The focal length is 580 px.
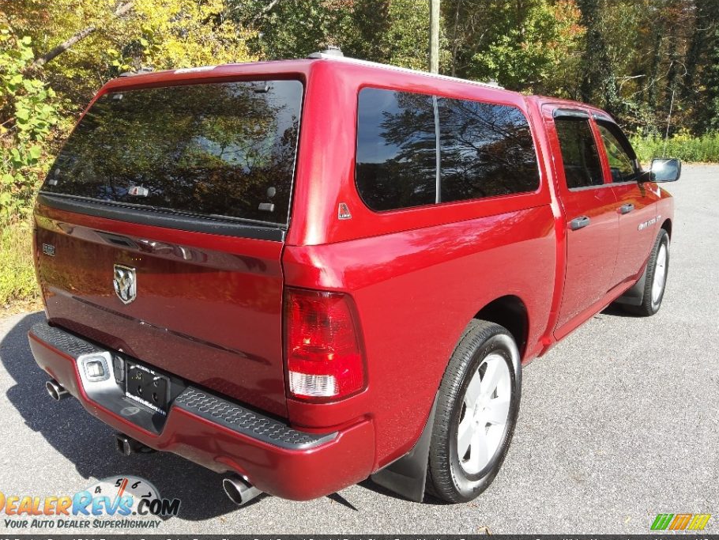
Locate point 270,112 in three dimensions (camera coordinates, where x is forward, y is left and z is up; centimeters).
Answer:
(211, 33, 58)

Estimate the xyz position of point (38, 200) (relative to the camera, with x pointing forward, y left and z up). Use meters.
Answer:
(2.93, 1.65, 0.36)

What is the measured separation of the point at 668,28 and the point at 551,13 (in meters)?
12.1

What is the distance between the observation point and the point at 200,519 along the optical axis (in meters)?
2.63

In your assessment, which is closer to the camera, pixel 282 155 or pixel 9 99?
pixel 282 155

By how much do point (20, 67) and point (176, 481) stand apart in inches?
236

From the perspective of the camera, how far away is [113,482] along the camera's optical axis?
287 cm

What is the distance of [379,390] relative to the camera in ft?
6.85

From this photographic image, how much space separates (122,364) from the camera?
257 cm

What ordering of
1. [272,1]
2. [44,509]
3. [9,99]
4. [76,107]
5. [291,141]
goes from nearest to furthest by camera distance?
[291,141] < [44,509] < [9,99] < [76,107] < [272,1]

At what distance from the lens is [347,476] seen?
206cm

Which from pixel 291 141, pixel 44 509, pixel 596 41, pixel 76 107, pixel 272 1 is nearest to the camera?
pixel 291 141

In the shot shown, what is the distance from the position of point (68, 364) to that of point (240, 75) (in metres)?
1.52

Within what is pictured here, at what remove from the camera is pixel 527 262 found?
2.96 metres

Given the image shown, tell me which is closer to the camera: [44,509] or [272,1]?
[44,509]

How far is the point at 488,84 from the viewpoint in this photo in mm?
3135

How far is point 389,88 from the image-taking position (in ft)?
7.47

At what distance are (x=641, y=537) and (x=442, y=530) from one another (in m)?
0.88

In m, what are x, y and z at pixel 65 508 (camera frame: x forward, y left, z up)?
(2.70, 1.38, -1.12)

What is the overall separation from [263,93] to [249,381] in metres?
1.07

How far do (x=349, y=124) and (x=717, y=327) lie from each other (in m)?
4.62

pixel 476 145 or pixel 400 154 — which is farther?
pixel 476 145

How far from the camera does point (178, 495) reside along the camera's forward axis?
2792 mm
